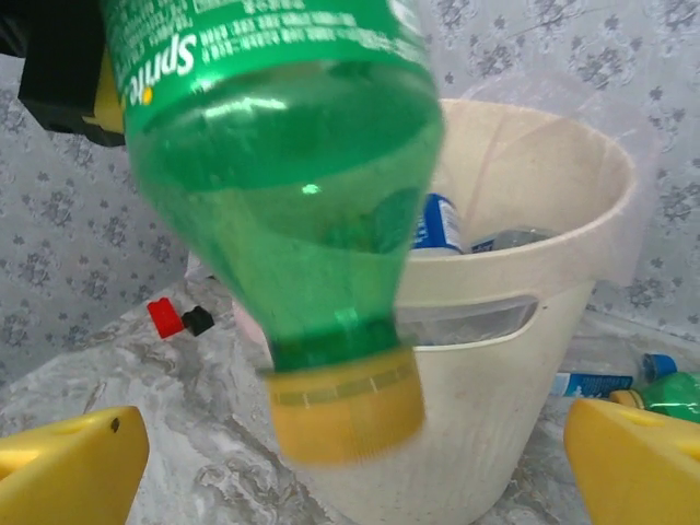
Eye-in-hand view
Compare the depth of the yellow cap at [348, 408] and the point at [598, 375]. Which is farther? Between the point at [598, 375] and the yellow cap at [348, 408], the one that lies farther from the camera is the point at [598, 375].
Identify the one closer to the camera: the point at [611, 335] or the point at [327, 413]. Of the two, the point at [611, 335] and the point at [327, 413], the one nearest the camera is the point at [327, 413].
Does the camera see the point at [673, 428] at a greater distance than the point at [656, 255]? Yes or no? No
